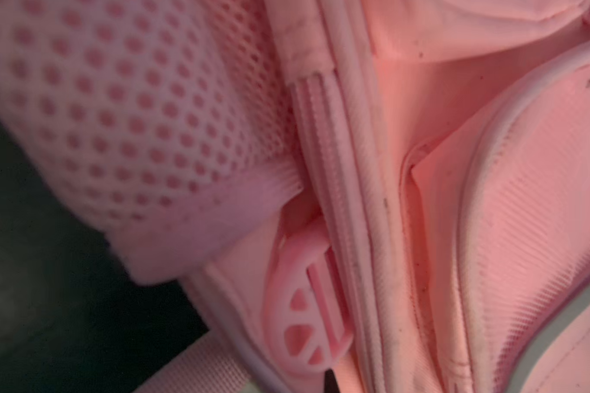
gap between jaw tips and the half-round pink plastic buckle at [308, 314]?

2.2 cm.

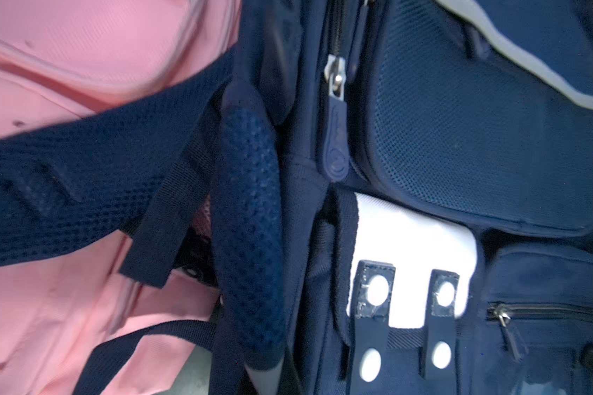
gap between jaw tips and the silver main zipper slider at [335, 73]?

9.7 cm.

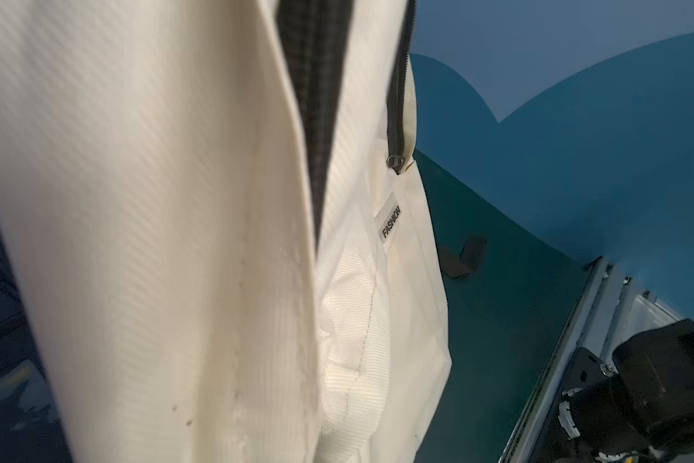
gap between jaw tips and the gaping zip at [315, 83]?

8.5 cm.

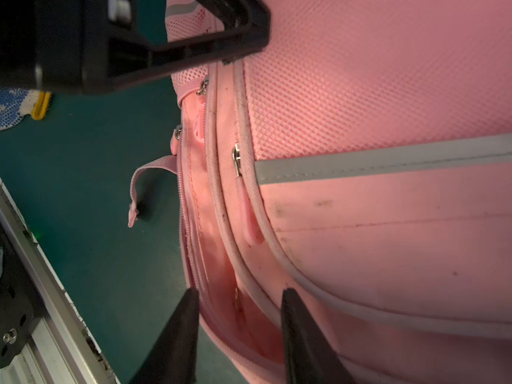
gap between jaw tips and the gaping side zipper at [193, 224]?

5.9 cm.

